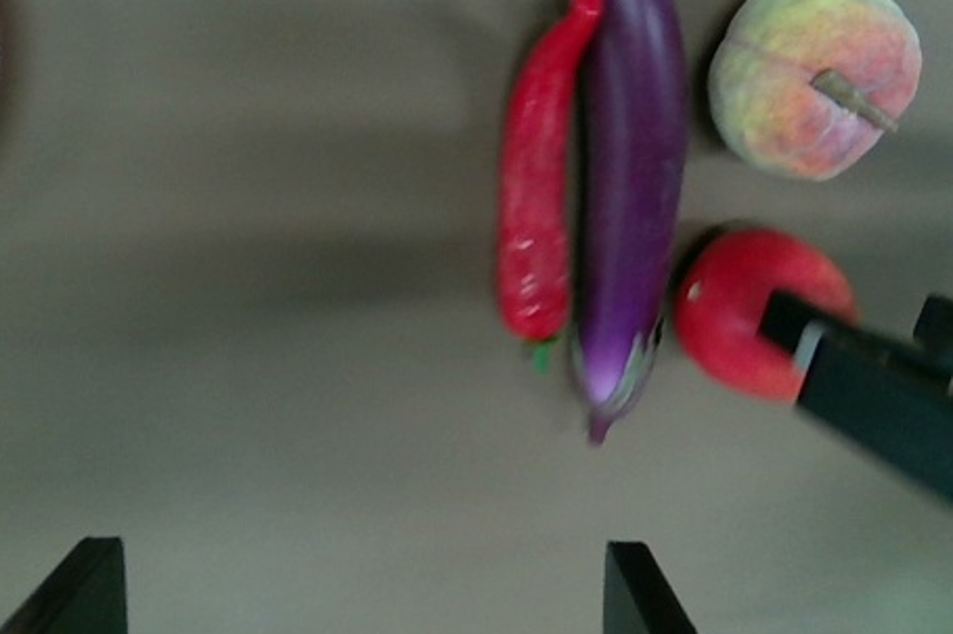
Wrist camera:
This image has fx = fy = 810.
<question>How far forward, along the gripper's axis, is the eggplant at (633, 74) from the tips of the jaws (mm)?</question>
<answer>165mm</answer>
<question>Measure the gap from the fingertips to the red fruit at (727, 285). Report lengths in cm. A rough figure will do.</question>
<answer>25cm</answer>
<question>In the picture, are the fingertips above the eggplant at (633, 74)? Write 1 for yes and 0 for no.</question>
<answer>0</answer>
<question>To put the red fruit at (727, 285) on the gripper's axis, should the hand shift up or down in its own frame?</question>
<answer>Up</answer>
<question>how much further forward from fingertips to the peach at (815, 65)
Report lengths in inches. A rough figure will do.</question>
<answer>6in</answer>
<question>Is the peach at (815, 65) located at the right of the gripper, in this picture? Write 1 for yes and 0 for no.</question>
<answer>1</answer>
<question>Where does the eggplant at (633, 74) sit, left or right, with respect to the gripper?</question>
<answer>Right</answer>
